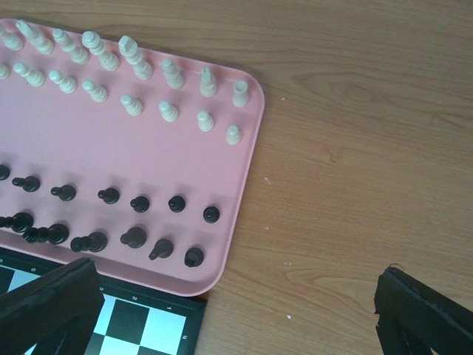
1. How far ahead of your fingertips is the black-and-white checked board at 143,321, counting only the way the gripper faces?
10.0cm.
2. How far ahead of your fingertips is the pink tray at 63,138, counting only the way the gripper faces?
20.4cm.
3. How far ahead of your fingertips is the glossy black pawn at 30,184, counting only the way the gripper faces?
17.0cm.
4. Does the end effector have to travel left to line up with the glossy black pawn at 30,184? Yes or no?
Yes.
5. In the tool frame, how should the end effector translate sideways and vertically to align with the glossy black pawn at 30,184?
20.3cm left and 5.4cm down.
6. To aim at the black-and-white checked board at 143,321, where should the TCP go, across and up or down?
8.5cm left and 15.2cm down.
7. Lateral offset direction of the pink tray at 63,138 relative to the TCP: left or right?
Left.
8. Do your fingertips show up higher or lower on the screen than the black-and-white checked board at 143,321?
Higher.
